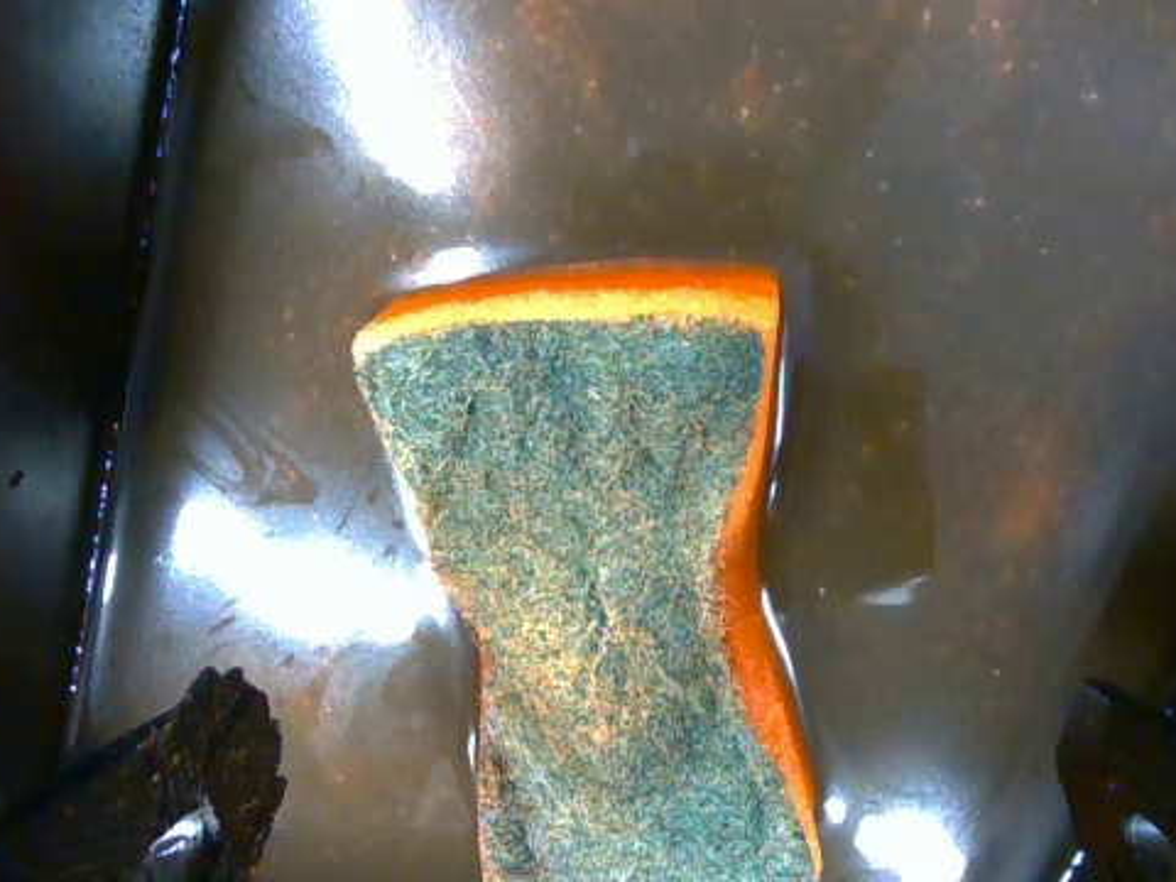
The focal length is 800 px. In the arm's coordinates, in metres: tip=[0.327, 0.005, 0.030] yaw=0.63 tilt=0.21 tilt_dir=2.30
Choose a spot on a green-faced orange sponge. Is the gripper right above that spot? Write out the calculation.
Green-faced orange sponge: at (572, 383)
Spot straight below the gripper: (669, 668)
Error right in the image ≈ -0.013 m
Error up in the image ≈ 0.039 m
Image right, in the arm's axes = (cos(yaw), sin(yaw)) = (cos(0.63), sin(0.63)) = (0.808, 0.589)
Image up, in the arm's axes = (-sin(yaw), cos(yaw)) = (-0.589, 0.808)
Move = error right * image right + error up * image up = -0.013 * (0.808, 0.589) + 0.039 * (-0.589, 0.808) = (-0.033, 0.024) m
Goal = tip + move = (0.327, 0.005) + (-0.033, 0.024) = (0.294, 0.029) m
Distance to move = sqrt((-0.033)^2 + 0.024^2) = 0.041 m
Lined up (within 0.02 m)? 0.041 >= 0.02, so no
